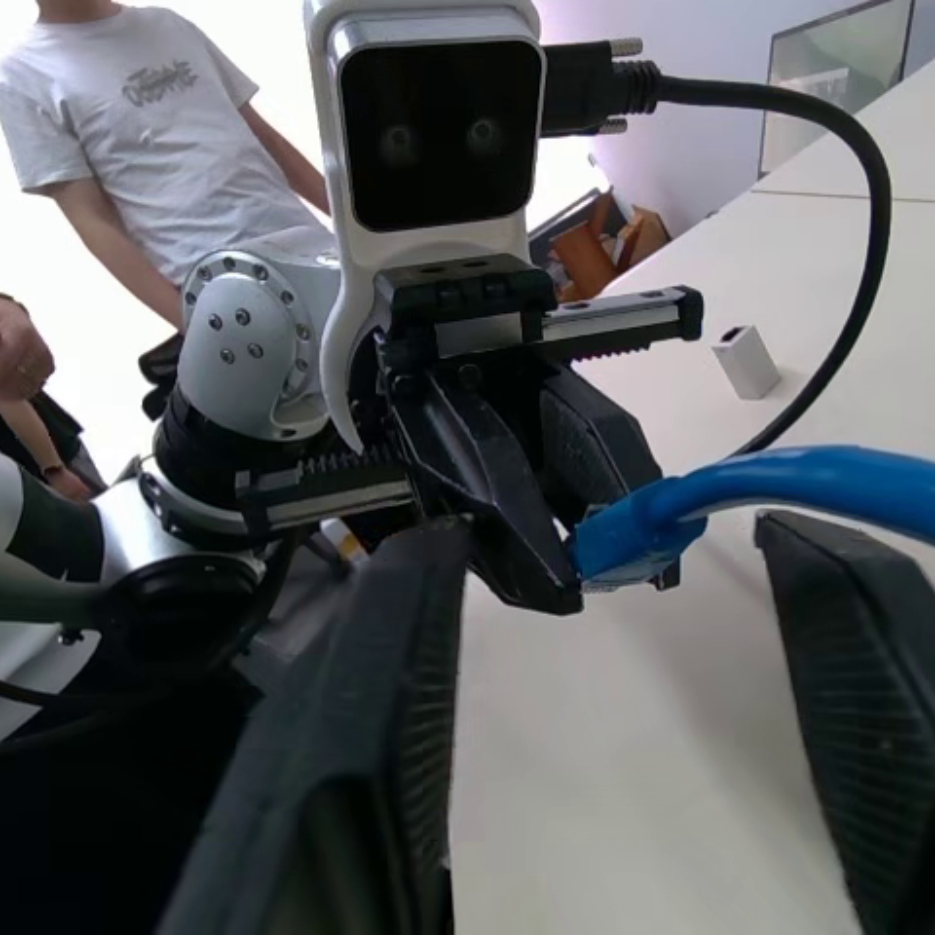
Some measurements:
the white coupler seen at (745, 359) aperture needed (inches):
1
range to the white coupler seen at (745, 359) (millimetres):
394
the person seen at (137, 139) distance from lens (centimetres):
104
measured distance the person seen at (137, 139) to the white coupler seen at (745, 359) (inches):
39
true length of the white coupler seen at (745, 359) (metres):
0.04
